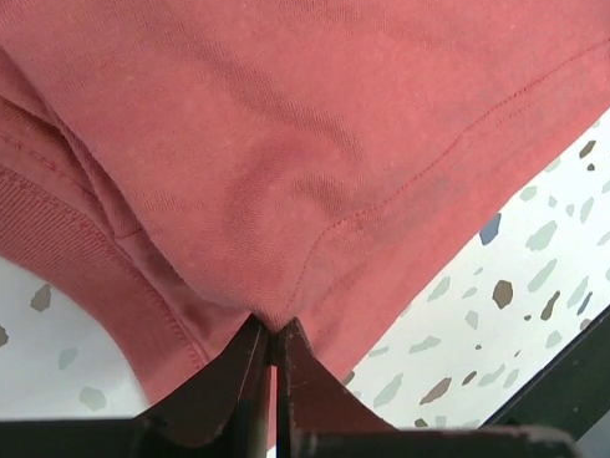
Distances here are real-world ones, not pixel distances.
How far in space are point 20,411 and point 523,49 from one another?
0.652 ft

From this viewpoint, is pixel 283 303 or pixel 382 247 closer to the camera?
pixel 283 303

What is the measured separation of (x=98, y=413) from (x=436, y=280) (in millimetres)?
143

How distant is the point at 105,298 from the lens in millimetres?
135

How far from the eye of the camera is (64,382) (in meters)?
0.15

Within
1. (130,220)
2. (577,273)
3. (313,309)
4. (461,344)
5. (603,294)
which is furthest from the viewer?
(603,294)

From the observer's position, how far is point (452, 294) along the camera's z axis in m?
0.22

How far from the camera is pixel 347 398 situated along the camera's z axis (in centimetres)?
8.3

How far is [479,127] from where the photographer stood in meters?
0.16

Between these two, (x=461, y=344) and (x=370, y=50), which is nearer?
(x=370, y=50)

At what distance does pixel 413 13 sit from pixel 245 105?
0.178 ft

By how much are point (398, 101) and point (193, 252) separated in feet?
0.24

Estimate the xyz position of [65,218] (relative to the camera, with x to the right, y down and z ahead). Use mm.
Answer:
(-60, -3, 121)

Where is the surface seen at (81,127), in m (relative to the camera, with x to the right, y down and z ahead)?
(-0.052, -0.024, 0.113)

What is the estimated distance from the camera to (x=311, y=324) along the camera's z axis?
16.1 centimetres

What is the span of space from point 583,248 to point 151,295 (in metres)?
0.23

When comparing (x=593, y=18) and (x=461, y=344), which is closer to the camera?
(x=593, y=18)

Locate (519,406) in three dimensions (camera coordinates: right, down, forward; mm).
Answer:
(134, 111, 298)

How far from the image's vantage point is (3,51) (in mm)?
103

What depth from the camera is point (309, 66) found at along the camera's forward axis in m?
0.13

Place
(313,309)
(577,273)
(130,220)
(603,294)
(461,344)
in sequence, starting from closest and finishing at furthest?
(130,220) < (313,309) < (461,344) < (577,273) < (603,294)

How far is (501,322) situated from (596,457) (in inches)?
9.65

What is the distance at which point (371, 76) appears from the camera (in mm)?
137
